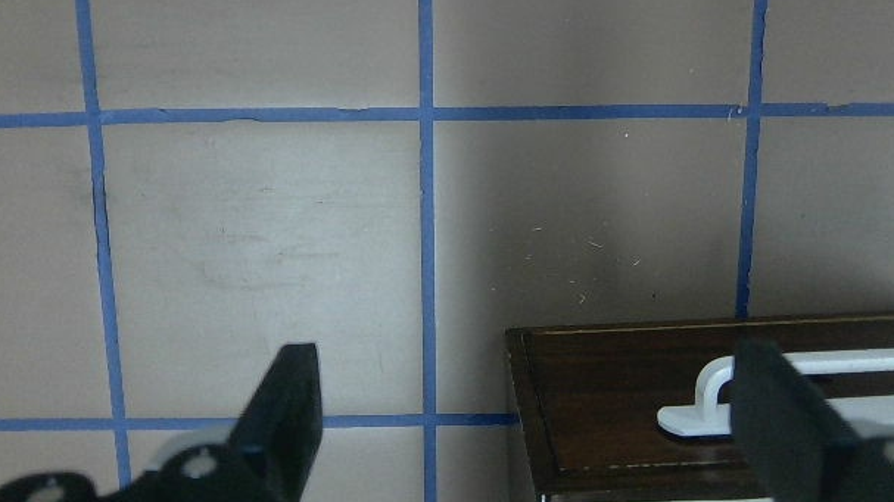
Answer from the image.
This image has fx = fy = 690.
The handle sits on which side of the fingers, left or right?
right

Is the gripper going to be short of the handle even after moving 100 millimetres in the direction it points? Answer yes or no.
yes

